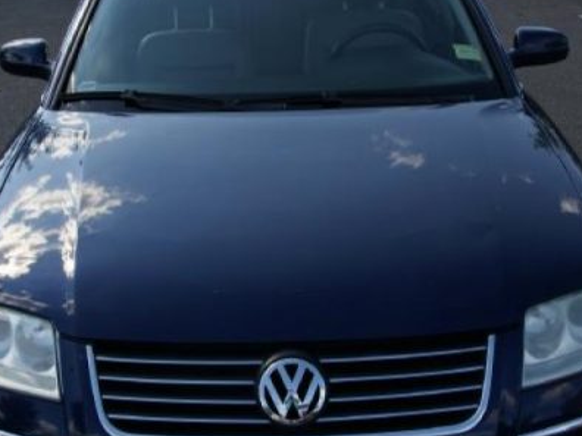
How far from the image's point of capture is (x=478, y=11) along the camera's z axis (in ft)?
12.9

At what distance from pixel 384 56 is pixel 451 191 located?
102cm

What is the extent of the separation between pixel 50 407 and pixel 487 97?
190 cm

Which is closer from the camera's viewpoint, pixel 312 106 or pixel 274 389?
pixel 274 389

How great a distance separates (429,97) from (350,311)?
1.34 meters

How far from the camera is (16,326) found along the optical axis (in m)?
2.54

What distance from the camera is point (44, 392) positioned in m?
2.46

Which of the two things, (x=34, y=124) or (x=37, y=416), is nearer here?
(x=37, y=416)

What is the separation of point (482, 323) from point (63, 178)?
1316mm

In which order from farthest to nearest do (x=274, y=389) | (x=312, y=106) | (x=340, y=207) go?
1. (x=312, y=106)
2. (x=340, y=207)
3. (x=274, y=389)

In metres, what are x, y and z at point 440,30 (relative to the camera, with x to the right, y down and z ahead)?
(0.55, -0.70, 3.92)

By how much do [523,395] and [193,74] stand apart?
5.86ft

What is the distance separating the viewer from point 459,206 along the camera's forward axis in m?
2.82

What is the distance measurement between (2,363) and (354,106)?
59.7 inches

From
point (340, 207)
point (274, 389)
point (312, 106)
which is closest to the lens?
point (274, 389)

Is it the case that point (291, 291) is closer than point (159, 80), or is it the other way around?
point (291, 291)

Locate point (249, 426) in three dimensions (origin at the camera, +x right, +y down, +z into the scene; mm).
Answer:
(-96, 477, 2384)

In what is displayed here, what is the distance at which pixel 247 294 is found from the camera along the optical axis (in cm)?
247

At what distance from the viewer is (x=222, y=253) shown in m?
2.60

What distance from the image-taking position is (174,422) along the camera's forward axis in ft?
7.86

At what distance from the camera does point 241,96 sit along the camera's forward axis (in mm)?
3578

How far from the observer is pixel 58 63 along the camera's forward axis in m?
3.86

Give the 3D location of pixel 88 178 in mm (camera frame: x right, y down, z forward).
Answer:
(-586, -115, 3029)
